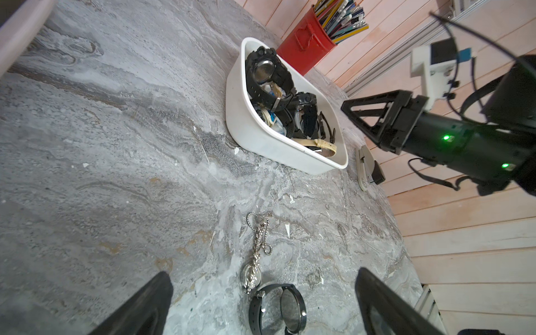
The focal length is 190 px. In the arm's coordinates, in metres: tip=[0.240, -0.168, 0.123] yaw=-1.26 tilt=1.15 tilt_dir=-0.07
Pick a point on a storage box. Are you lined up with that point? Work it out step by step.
Storage box: at (252, 133)
Spot straight below the gripper: (185, 285)
Error right in the image ≈ 0.033 m
Error up in the image ≈ 0.153 m
Image right, in the arm's axes = (cos(yaw), sin(yaw)) = (cos(-1.26), sin(-1.26)) = (0.306, -0.952)
Image up, in the arm's axes = (-sin(yaw), cos(yaw)) = (0.952, 0.306)
Move = error right * image right + error up * image up = 0.033 * (0.306, -0.952) + 0.153 * (0.952, 0.306) = (0.156, 0.015) m
Goal = tip + move = (0.240, -0.168) + (0.156, 0.015) = (0.396, -0.153) m
Distance to move = sqrt(0.156^2 + 0.015^2) = 0.157 m
Lined up (within 0.02 m)? 0.157 >= 0.02, so no
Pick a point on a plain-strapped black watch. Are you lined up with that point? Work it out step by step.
Plain-strapped black watch: at (293, 304)
Spot straight below the gripper: (185, 285)
Error right in the image ≈ 0.115 m
Error up in the image ≈ -0.016 m
Image right, in the arm's axes = (cos(yaw), sin(yaw)) = (cos(-1.26), sin(-1.26)) = (0.306, -0.952)
Image up, in the arm's axes = (-sin(yaw), cos(yaw)) = (0.952, 0.306)
Move = error right * image right + error up * image up = 0.115 * (0.306, -0.952) + (-0.016) * (0.952, 0.306) = (0.020, -0.114) m
Goal = tip + move = (0.240, -0.168) + (0.020, -0.114) = (0.260, -0.282) m
Distance to move = sqrt(0.020^2 + (-0.114)^2) = 0.116 m
Lined up (within 0.02 m)? 0.116 >= 0.02, so no
